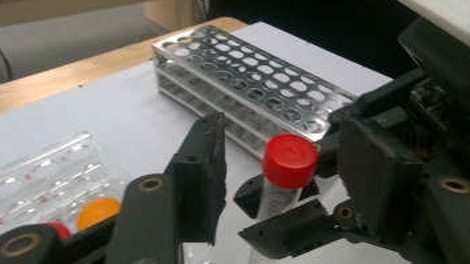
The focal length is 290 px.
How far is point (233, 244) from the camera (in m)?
0.254
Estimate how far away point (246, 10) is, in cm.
141.9
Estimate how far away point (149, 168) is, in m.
0.304
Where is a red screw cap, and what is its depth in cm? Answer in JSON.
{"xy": [290, 155], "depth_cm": 11.1}
